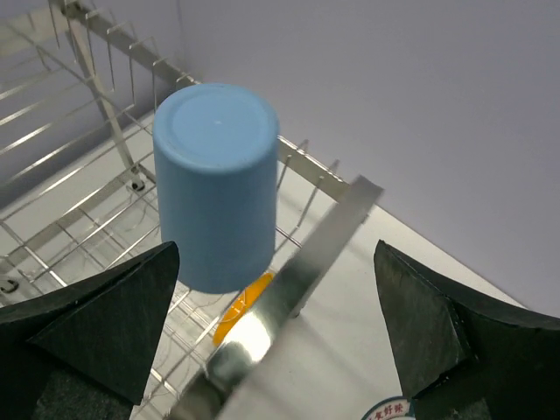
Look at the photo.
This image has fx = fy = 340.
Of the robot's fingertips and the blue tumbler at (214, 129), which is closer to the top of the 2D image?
the blue tumbler at (214, 129)
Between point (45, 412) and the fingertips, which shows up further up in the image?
the fingertips
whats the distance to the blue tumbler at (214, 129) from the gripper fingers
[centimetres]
6 centimetres
